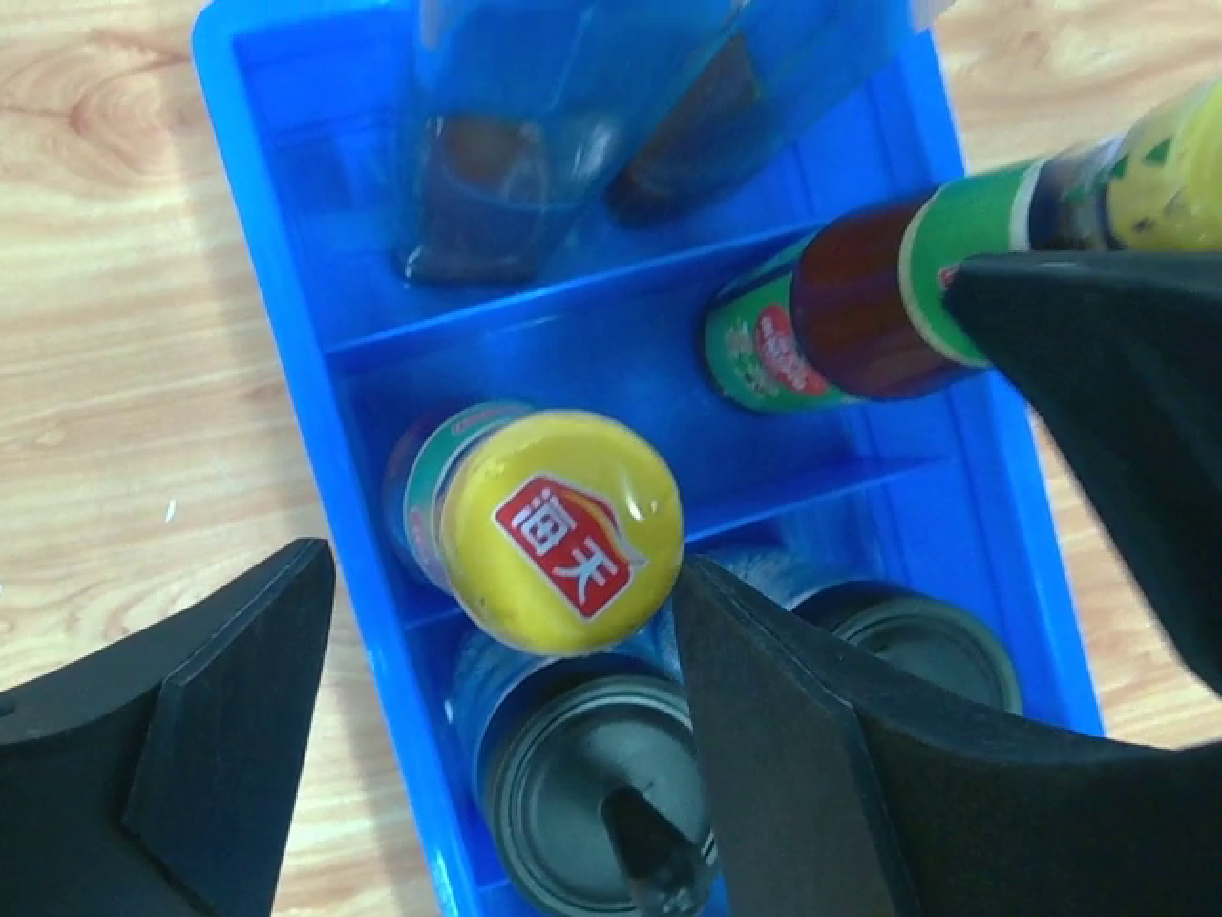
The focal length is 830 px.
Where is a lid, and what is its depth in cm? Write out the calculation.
Position in the image: (558, 520)
Edge pixels: (561, 411), (561, 654)
Apparent span = 654 − 411 = 243 px
Real span ≈ 3.1 cm
Distance from the camera = focal length × real span / apparent span = 830 × 3.1 / 243 = 10.6 cm
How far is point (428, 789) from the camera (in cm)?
21.6
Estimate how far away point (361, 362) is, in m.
0.267
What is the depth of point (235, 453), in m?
0.293
